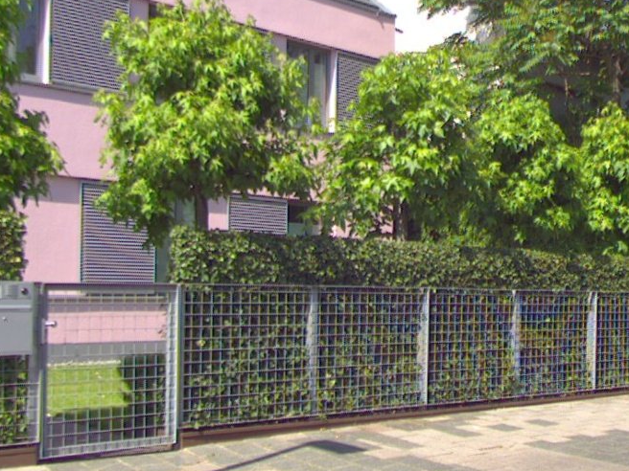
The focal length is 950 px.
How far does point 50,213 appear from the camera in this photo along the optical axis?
14.6 m

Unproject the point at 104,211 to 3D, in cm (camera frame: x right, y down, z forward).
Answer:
(-193, -21, 894)

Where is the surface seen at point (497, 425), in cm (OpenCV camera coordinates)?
(185, 185, 946)

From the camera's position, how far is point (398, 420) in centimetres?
947

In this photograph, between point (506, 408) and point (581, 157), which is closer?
point (506, 408)

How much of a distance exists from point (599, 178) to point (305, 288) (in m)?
5.31

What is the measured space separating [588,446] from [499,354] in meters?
2.39

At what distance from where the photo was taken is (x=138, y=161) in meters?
8.34

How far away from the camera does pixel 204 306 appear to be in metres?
8.47

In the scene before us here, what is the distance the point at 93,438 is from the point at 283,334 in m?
1.93

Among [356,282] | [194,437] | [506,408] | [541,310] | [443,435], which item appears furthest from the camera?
[541,310]

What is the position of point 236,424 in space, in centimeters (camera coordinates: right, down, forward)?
(-69, 165, 857)

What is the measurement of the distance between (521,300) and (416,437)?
9.39 ft

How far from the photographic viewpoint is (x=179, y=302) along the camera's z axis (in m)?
8.17

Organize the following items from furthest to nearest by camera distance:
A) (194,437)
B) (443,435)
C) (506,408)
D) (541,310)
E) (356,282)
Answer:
(541,310), (506,408), (356,282), (443,435), (194,437)

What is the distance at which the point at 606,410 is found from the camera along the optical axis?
10596 millimetres

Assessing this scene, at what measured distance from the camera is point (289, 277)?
902cm

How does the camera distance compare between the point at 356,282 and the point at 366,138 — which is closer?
the point at 356,282

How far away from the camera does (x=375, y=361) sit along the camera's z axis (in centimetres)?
973

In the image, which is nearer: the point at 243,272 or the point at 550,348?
the point at 243,272

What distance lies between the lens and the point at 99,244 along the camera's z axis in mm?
15071

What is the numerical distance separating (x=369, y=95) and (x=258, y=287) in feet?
8.87

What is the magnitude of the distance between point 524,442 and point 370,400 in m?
1.66
